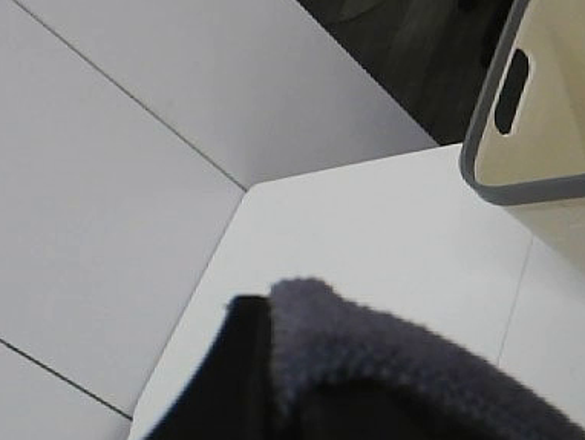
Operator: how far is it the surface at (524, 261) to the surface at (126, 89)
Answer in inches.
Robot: 27.2in.
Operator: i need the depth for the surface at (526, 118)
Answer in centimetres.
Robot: 62.6cm.
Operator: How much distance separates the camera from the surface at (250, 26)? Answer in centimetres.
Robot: 135.6cm.
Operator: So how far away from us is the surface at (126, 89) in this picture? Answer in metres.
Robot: 1.182m.
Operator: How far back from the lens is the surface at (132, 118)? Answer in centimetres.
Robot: 118.4cm.
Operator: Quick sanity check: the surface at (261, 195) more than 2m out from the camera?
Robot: No.
